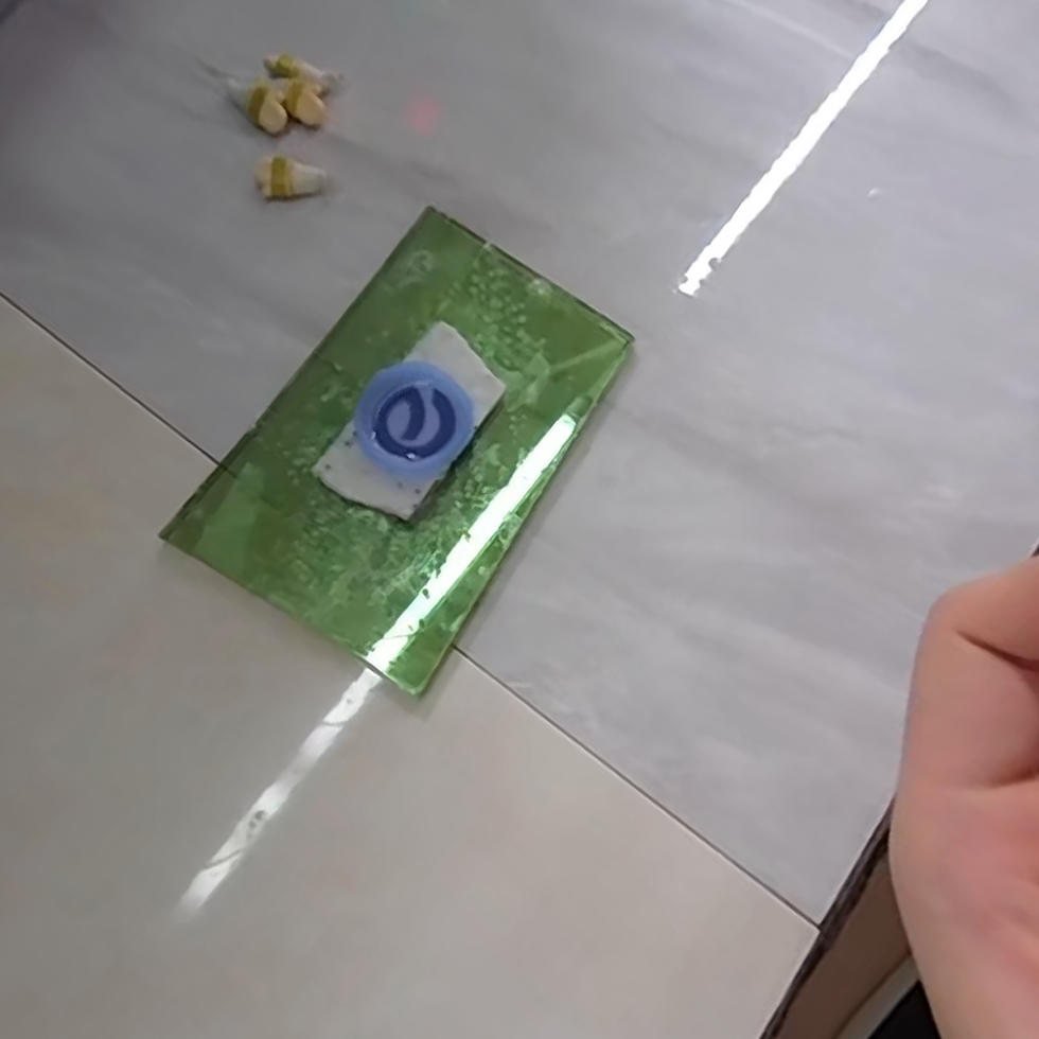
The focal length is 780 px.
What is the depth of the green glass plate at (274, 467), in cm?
18.5
